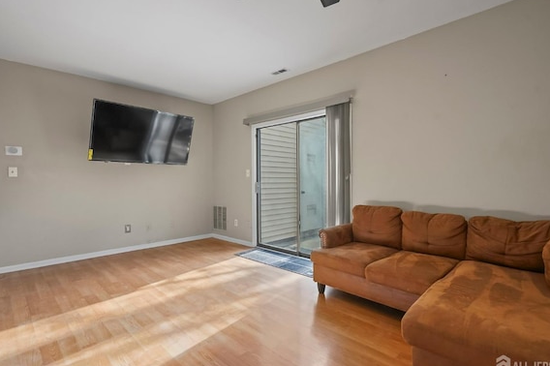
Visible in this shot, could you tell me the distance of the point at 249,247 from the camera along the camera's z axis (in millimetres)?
4837

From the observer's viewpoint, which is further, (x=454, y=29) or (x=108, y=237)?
(x=108, y=237)

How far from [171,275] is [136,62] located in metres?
2.85

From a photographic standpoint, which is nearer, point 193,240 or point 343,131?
point 343,131

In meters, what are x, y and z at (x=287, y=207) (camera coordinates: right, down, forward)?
(0.22, 0.43, 4.71)

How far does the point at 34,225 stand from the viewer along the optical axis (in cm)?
386

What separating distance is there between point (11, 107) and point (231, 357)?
4.26 m

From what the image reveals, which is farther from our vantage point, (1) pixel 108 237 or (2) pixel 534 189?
(1) pixel 108 237

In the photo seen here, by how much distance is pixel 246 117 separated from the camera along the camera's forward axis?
494 centimetres

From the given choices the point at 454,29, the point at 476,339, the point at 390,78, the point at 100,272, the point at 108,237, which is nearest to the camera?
the point at 476,339

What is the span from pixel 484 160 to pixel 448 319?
1.77 m

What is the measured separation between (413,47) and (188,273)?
12.5ft

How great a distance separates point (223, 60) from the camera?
141 inches

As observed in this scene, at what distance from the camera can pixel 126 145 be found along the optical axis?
417 cm

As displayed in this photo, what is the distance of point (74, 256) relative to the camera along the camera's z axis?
4.16 metres

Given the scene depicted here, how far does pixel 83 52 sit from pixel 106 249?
2881 mm

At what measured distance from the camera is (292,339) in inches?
79.8

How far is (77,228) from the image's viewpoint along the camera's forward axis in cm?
419

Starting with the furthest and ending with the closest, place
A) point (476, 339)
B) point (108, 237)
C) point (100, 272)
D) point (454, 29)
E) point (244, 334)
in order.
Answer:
1. point (108, 237)
2. point (100, 272)
3. point (454, 29)
4. point (244, 334)
5. point (476, 339)

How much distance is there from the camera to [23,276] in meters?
3.52

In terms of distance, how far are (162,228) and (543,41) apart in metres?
5.62

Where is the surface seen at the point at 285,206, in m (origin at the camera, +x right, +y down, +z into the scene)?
(0.19, 0.42, 4.74)

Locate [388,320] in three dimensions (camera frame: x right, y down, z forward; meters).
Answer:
(0.96, 1.16, 2.22)
